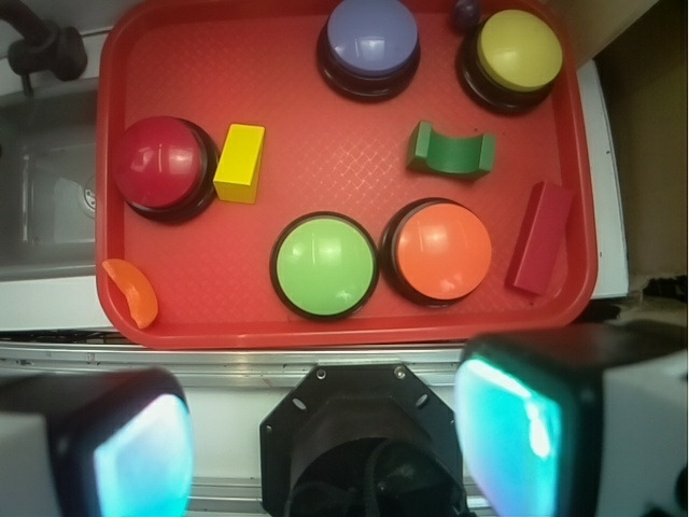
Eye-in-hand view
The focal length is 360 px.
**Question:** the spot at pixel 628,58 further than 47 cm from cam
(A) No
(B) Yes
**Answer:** (A) No

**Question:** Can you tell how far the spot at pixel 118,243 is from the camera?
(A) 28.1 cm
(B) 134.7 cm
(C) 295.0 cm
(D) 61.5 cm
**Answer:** (A) 28.1 cm

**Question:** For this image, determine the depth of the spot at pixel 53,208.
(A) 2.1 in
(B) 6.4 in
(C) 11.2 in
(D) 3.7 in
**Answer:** (C) 11.2 in

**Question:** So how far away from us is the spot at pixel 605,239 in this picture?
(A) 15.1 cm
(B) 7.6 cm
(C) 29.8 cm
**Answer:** (C) 29.8 cm

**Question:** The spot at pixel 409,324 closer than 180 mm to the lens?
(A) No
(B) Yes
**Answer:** (A) No

